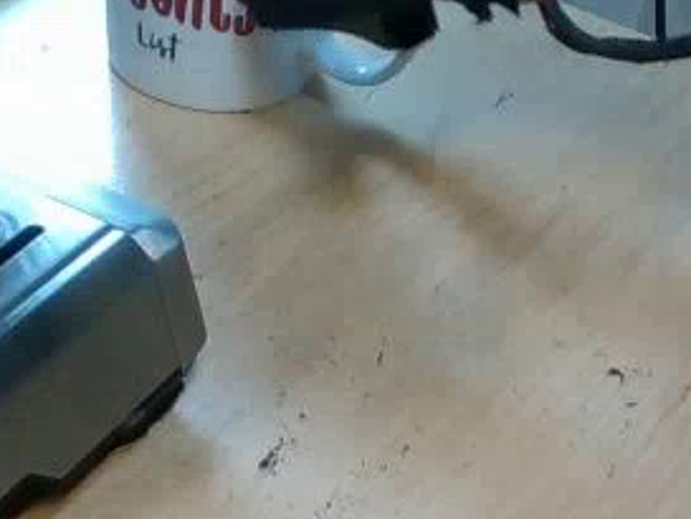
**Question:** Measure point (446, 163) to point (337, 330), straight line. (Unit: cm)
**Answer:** 11.0

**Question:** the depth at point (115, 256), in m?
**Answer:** 0.416

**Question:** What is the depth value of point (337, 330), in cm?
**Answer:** 48.7

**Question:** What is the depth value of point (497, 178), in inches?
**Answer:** 22.3

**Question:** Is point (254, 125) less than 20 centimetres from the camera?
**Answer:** nope

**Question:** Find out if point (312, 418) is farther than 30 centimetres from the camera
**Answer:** yep

